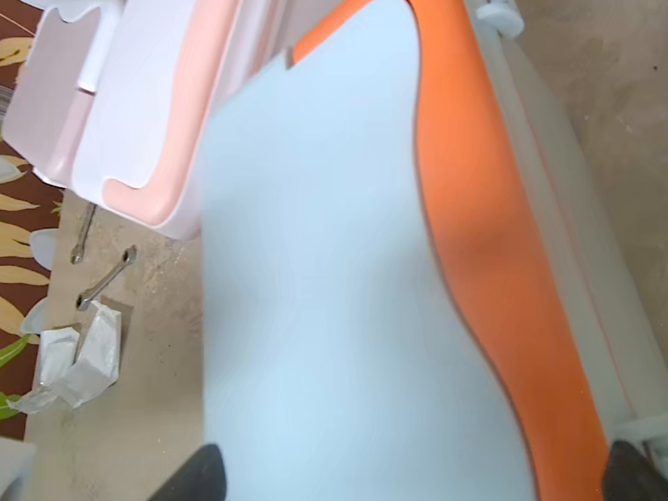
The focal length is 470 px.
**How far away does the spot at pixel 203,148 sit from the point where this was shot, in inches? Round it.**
10

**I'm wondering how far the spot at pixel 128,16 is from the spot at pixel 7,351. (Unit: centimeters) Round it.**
65

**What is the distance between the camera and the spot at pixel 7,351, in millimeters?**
825

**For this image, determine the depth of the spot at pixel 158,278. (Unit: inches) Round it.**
23

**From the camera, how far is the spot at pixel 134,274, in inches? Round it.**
25

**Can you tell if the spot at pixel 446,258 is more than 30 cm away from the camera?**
no

